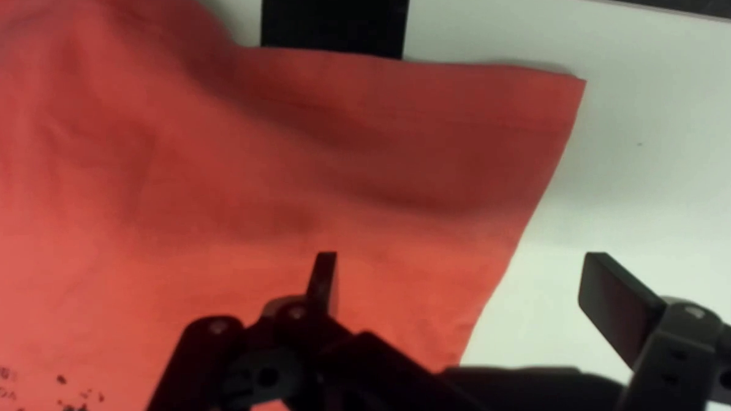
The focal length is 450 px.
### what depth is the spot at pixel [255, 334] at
I'd say 11.4 cm.

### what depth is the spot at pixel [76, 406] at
I'd say 18.9 cm.

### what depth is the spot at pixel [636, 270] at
I'd say 19.0 cm.

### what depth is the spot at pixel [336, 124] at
I'd say 17.1 cm.

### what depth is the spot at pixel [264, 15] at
I'd say 16.5 cm.

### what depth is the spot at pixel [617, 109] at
I'd say 16.7 cm.

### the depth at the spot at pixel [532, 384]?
Somewhere near 9.1 cm.

